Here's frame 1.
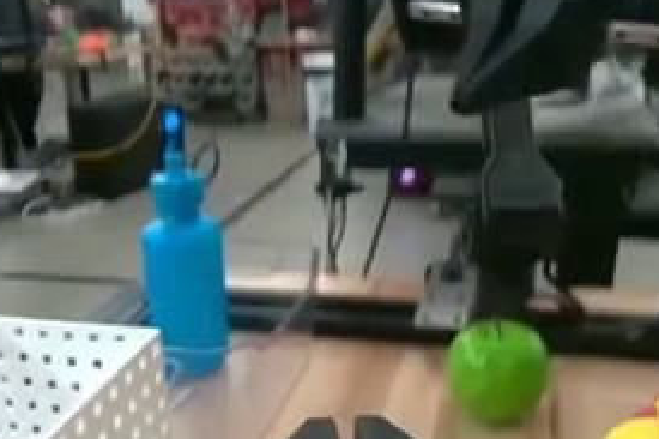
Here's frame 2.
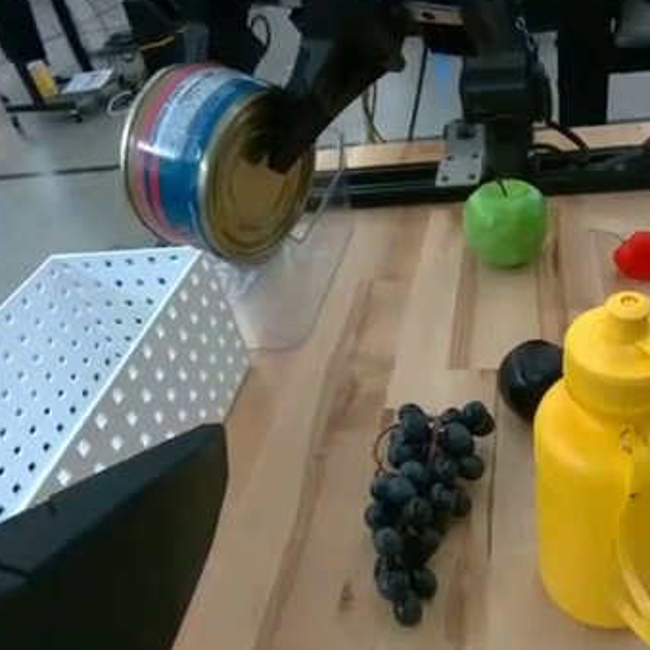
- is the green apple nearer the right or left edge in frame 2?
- right
